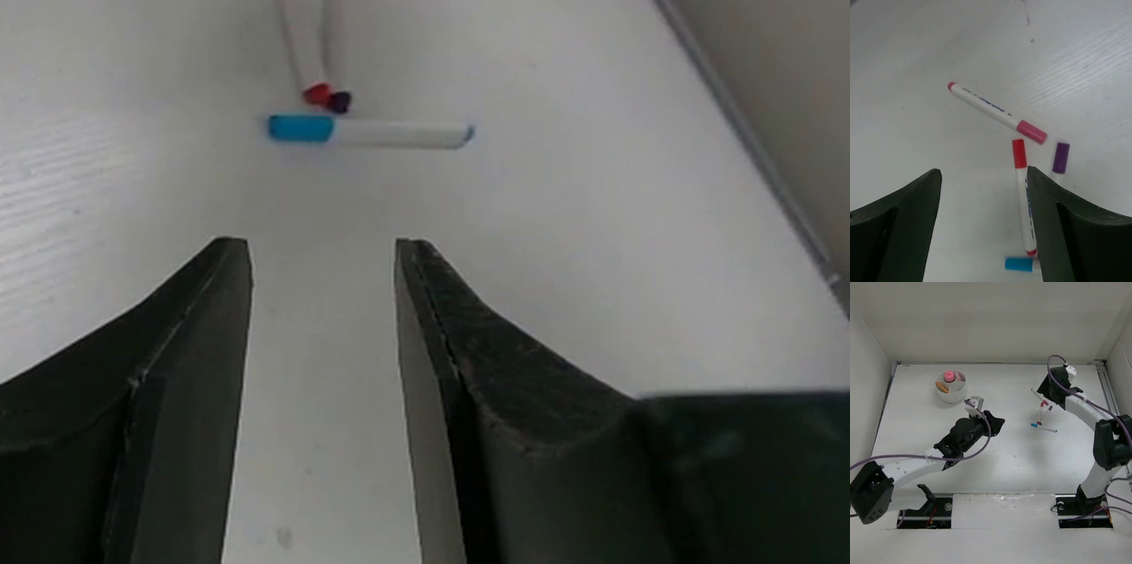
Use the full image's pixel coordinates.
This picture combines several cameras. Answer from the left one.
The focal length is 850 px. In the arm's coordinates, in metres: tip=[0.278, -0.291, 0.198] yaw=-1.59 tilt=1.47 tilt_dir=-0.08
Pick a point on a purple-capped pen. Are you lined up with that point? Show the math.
Purple-capped pen: at (333, 11)
Going straight down, the gripper lands at: (52, 463)
Gap right in the picture ≈ 0.103 m
Gap up in the picture ≈ 0.245 m
Picture right, in the arm's axes = (cos(yaw), sin(yaw)) = (cos(-1.59), sin(-1.59)) = (-0.019, -1.000)
Picture up, in the arm's axes = (-sin(yaw), cos(yaw)) = (1.000, -0.019)
Move = gap right × picture right + gap up × picture up = 0.103 × (-0.019, -1.000) + 0.245 × (1.000, -0.019) = (0.243, -0.108) m
Goal = tip + move = (0.278, -0.291) + (0.243, -0.108) = (0.521, -0.399) m
Distance to move = √(0.243² + (-0.108)²) = 0.266 m
Lined up (within 0.02 m)? 0.266 ≥ 0.02, so no
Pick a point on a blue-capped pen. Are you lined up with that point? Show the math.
Blue-capped pen: at (368, 131)
Going straight down, the gripper lands at: (52, 463)
Gap right in the picture ≈ 0.127 m
Gap up in the picture ≈ 0.177 m
Picture right, in the arm's axes = (cos(yaw), sin(yaw)) = (cos(-1.59), sin(-1.59)) = (-0.019, -1.000)
Picture up, in the arm's axes = (-sin(yaw), cos(yaw)) = (1.000, -0.019)
Move = gap right × picture right + gap up × picture up = 0.127 × (-0.019, -1.000) + 0.177 × (1.000, -0.019) = (0.175, -0.130) m
Goal = tip + move = (0.278, -0.291) + (0.175, -0.130) = (0.453, -0.421) m
Distance to move = √(0.175² + (-0.130)²) = 0.218 m
Lined up (within 0.02 m)? 0.218 ≥ 0.02, so no
